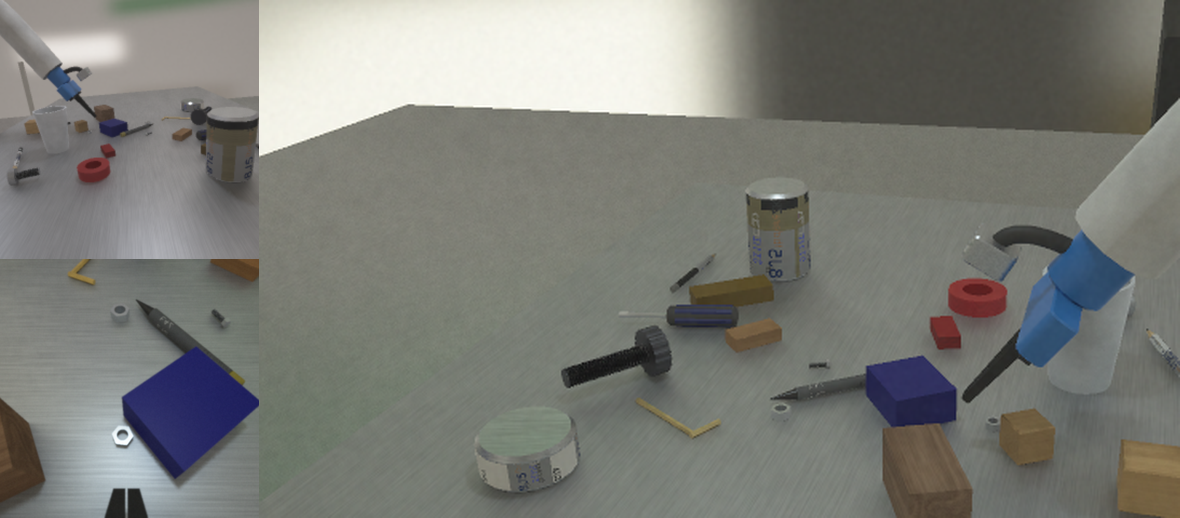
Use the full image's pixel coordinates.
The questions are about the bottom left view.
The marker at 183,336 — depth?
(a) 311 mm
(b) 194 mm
b
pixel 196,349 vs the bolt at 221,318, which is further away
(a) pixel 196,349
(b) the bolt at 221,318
b
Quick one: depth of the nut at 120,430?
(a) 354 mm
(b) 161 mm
b
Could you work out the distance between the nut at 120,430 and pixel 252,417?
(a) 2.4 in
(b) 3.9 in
b
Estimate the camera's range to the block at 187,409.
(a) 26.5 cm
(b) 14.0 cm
b
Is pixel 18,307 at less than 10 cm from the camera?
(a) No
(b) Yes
a
